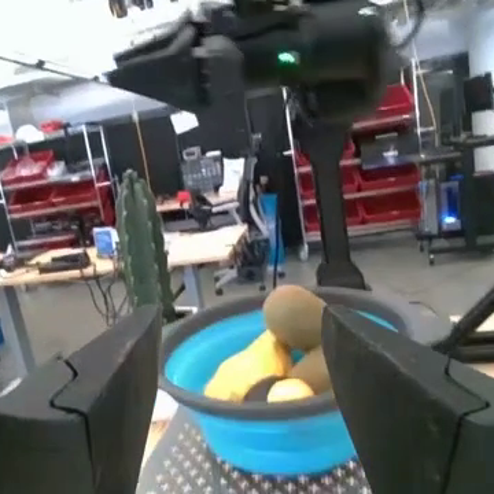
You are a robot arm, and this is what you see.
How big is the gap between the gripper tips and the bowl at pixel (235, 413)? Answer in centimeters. approx. 17.3 cm
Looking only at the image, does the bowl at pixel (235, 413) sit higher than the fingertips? no
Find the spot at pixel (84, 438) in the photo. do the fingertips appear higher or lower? higher
